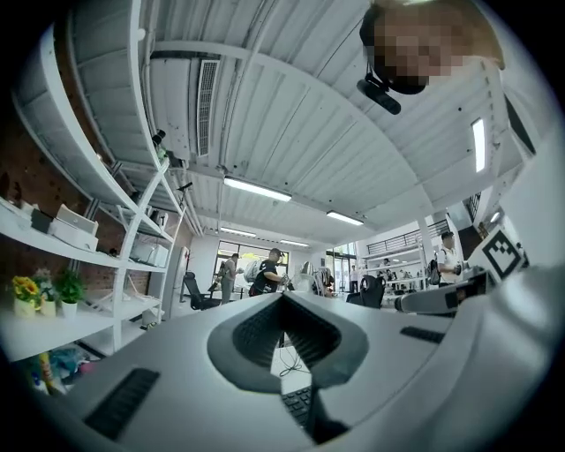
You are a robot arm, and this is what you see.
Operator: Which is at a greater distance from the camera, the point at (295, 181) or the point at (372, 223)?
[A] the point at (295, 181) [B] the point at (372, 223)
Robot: [B] the point at (372, 223)
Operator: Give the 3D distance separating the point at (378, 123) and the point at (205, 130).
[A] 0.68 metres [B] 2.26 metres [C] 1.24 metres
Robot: [B] 2.26 metres
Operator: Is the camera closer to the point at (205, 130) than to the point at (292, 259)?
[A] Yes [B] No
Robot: [A] Yes
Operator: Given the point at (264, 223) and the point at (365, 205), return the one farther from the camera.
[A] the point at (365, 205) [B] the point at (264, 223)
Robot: [B] the point at (264, 223)
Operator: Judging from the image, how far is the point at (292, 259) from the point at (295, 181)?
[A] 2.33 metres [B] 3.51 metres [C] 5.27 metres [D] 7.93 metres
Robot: [B] 3.51 metres
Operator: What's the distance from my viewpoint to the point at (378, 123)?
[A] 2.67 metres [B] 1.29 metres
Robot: [B] 1.29 metres
